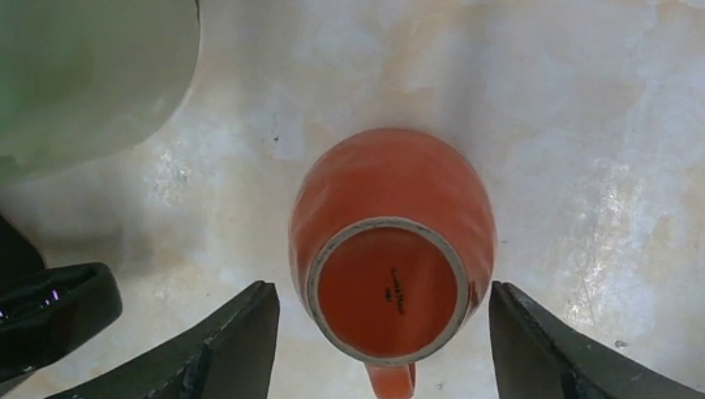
Find the distance between point x=153, y=234 and point x=85, y=365.
A: 1.5 centimeters
B: 0.7 centimeters
C: 3.0 centimeters
D: 6.1 centimeters
D
Nearer to camera: point x=219, y=264, or point x=145, y=81?
A: point x=145, y=81
B: point x=219, y=264
A
Depth to point x=529, y=314, please.
A: 11.4 centimeters
B: 3.9 centimeters
C: 5.6 centimeters
D: 8.0 centimeters
A
Work out which of point x=338, y=365 and point x=636, y=159 is closer to the camera.
A: point x=338, y=365
B: point x=636, y=159
B
What distance is point x=153, y=234 from the camera at?
A: 12.1 centimeters
B: 19.4 centimeters
B
Range to point x=85, y=365?
A: 11.1 centimeters
B: 21.1 centimeters
B
How far off is point x=219, y=264 from point x=145, y=81?
A: 6.8 centimeters
B: 1.6 centimeters
C: 3.3 centimeters
A
Between point x=338, y=365 and point x=529, y=314, what's the distance?
A: 3.0 centimeters
B: 10.1 centimeters
C: 18.5 centimeters
D: 5.5 centimeters
B
